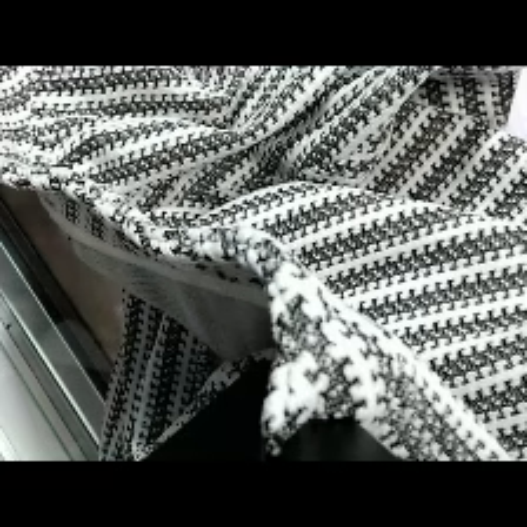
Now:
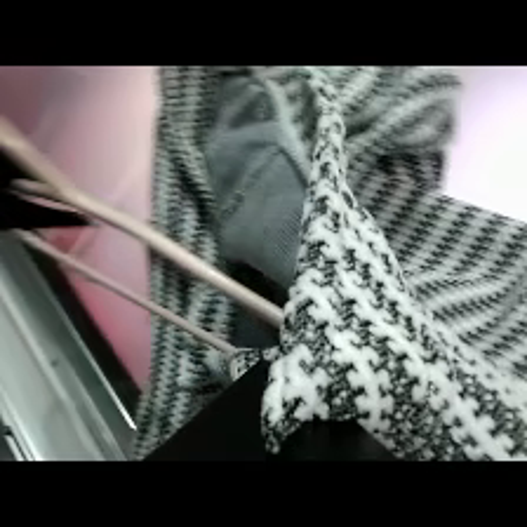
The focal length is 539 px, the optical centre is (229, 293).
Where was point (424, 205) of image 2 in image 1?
[485, 146]
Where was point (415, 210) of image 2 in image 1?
[472, 152]
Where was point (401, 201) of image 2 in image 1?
[454, 139]
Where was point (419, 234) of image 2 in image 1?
[476, 184]
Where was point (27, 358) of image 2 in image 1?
out of view
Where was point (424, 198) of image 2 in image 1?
[486, 136]
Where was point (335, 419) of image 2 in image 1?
on the gripper
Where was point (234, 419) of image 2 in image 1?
on the gripper
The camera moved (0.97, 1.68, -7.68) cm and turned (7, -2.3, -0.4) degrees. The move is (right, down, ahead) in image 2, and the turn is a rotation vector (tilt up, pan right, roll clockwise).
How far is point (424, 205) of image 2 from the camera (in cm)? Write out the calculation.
Match in image 1: (485, 146)
Lens distortion: small
Corrected for the turn = (485, 146) rotated by (-7, 2.3, 0.4) degrees = (506, 214)
Parallax in x = 506 − 424 = 82 px
Pixels from centre = 506 − 229 = 277 px
Depth = (focal length × move right − pixels from centre × move ahead) / parallax = (539 × 0.97 − 277 × (-7.68)) / 82 = (522.83 − (-2127.36)) / 82 = 2650.19 / 82 = 32.3 cm
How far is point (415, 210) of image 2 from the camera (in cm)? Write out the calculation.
Match in image 1: (472, 152)
Lens distortion: small
Corrected for the turn = (472, 152) rotated by (-7, 2.3, 0.4) degrees = (493, 220)
Parallax in x = 493 − 415 = 78 px
Pixels from centre = 493 − 229 = 264 px
Depth = (focal length × move right − pixels from centre × move ahead) / parallax = (539 × 0.97 − 264 × (-7.68)) / 78 = (522.83 − (-2027.52)) / 78 = 2550.35 / 78 = 32.7 cm
